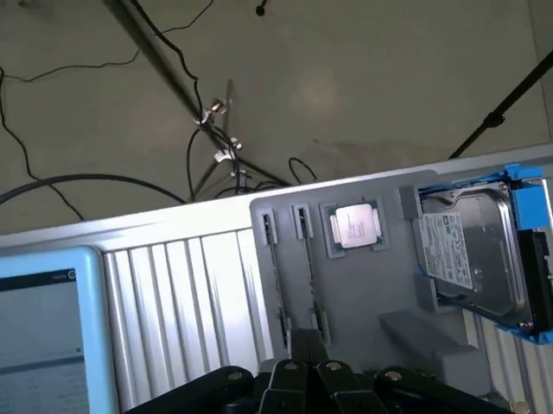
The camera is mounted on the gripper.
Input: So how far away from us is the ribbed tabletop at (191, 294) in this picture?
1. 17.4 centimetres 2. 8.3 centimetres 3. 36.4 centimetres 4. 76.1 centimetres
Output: 3. 36.4 centimetres
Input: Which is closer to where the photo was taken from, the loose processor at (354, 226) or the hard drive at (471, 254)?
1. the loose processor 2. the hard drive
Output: 2. the hard drive
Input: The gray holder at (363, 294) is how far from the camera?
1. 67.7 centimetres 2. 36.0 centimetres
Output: 2. 36.0 centimetres
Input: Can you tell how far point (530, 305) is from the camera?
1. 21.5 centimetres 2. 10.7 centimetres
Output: 1. 21.5 centimetres
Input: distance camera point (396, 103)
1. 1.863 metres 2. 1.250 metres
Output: 2. 1.250 metres
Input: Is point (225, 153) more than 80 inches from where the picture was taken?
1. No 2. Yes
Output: 1. No
